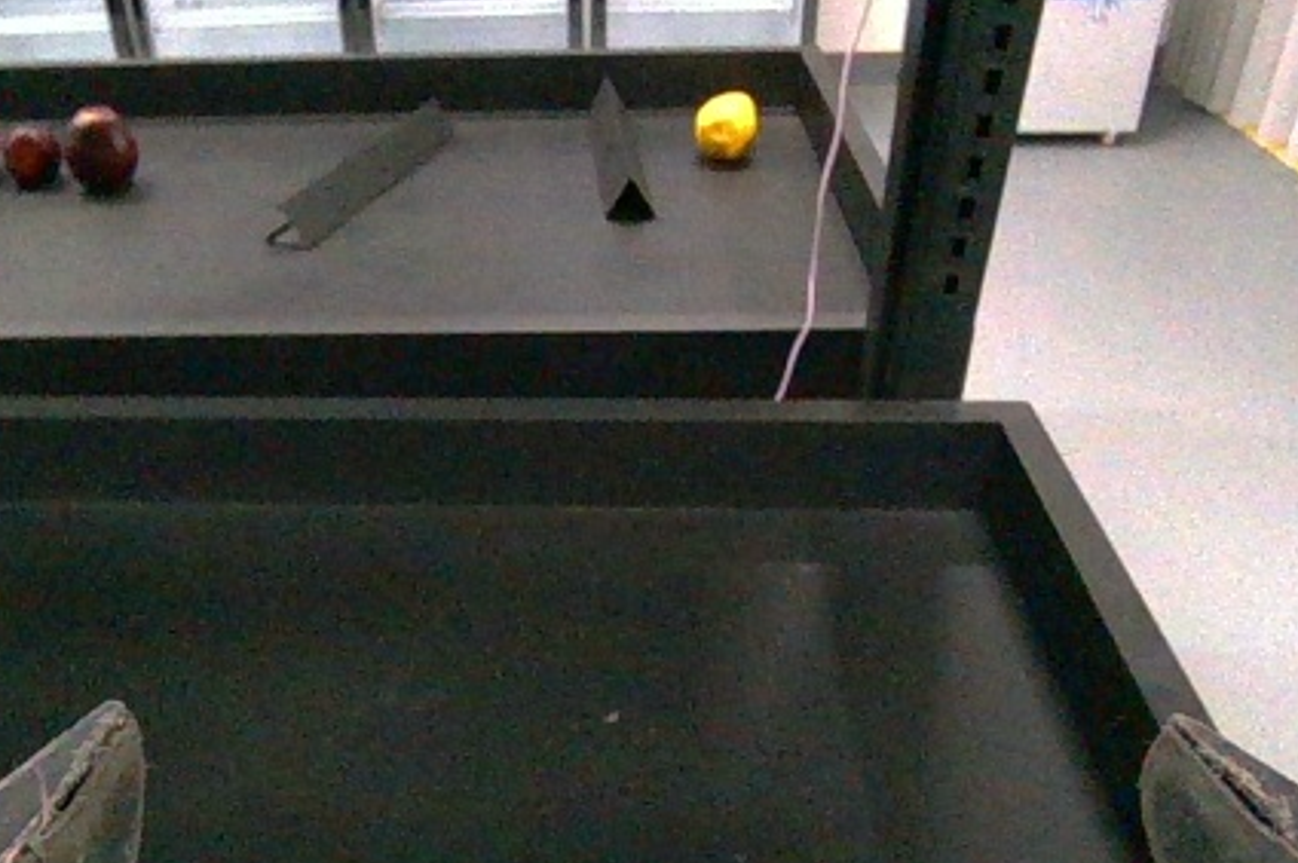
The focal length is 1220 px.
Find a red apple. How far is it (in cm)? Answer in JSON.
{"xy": [102, 154], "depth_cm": 128.7}
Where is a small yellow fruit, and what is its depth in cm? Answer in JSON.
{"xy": [730, 117], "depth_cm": 132.8}
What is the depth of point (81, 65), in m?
1.477
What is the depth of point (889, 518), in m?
0.798
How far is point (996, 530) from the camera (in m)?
0.770
